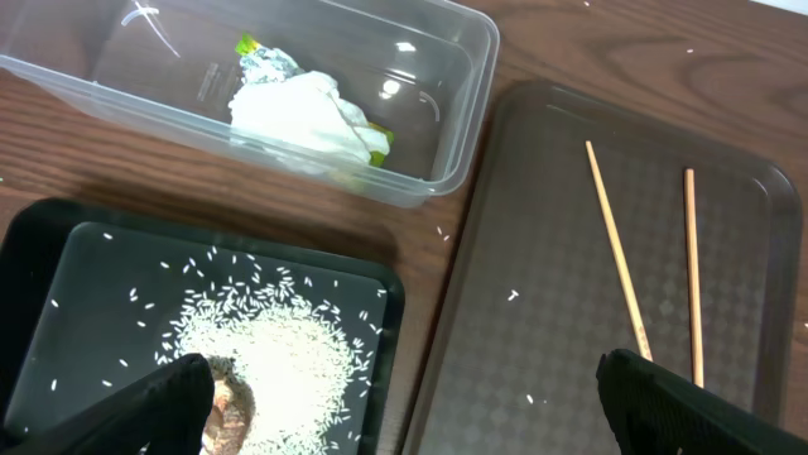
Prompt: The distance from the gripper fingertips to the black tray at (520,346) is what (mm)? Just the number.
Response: 269

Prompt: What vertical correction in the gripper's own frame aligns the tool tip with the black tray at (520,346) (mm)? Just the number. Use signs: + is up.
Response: -165

